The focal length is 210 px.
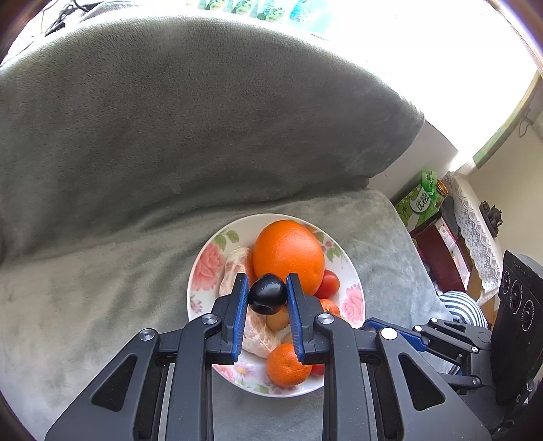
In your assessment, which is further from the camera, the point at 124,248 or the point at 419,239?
the point at 419,239

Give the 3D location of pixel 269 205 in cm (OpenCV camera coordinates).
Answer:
(0.3, -2.5, 27.2)

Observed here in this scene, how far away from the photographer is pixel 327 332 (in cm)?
7.3

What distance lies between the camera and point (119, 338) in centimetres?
13.1

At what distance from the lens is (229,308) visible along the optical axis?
0.290 ft

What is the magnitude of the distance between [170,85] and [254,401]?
26.7cm

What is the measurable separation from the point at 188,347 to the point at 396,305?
0.30 metres

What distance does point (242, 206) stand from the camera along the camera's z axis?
0.26m

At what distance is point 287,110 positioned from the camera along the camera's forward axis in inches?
6.74

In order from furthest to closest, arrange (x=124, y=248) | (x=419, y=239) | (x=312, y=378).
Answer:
(x=419, y=239)
(x=124, y=248)
(x=312, y=378)

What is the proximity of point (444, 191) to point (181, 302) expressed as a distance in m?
0.86

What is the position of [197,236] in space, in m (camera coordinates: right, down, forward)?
(-0.073, 0.013, 0.207)

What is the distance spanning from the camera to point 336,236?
27.6 centimetres

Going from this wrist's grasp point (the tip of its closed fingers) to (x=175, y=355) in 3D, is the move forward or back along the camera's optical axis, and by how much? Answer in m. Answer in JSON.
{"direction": "back", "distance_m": 0.067}

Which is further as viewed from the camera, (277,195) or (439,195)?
(439,195)

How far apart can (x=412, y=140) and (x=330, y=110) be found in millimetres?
219

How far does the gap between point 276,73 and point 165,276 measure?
0.20 m

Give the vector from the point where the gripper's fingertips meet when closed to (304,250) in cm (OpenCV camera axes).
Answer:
(3.1, -1.4, 3.9)

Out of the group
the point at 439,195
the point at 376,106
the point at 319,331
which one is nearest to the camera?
the point at 319,331

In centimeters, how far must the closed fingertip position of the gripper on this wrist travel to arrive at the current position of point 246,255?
5.6

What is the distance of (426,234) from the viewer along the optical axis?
2.013 feet

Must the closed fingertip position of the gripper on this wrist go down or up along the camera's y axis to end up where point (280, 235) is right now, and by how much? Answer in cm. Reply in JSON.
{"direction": "up", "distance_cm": 2.6}

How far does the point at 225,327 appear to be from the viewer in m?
0.08

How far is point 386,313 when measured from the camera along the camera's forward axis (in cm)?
23.9

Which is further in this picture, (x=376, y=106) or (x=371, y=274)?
(x=371, y=274)

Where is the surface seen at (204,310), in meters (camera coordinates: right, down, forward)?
(-0.052, 0.070, 0.156)

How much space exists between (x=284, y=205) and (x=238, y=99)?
0.518 ft
